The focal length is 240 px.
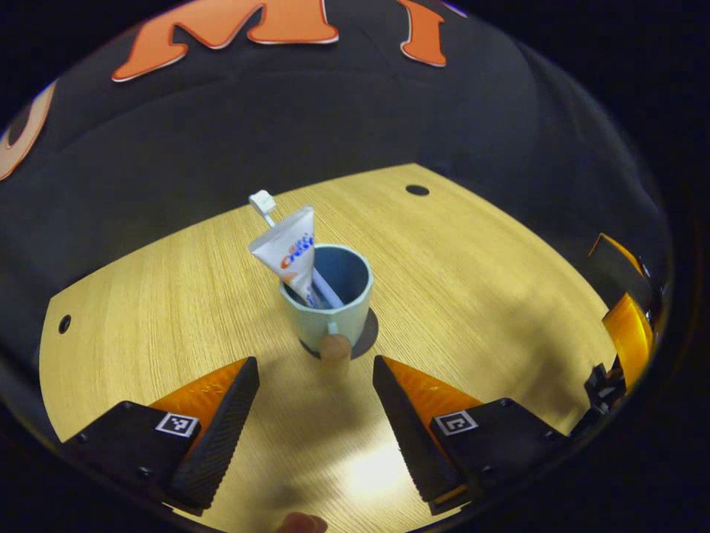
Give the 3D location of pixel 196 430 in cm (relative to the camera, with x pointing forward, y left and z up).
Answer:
(4.9, 5.1, -6.6)

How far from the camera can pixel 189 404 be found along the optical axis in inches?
2.55

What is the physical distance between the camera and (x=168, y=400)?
6.1 centimetres

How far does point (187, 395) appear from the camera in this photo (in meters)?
0.071

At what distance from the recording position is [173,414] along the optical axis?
0.167ft

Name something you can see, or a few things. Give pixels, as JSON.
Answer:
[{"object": "dark coaster", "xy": [369, 336]}, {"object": "wooden counter", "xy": [470, 295]}]

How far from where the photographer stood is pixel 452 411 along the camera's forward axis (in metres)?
0.076

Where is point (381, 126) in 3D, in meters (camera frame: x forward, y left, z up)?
(0.414, -0.069, 0.327)

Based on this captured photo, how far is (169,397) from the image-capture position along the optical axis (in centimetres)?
6.4

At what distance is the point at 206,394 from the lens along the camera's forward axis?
3.05 inches

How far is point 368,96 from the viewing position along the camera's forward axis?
35.2cm
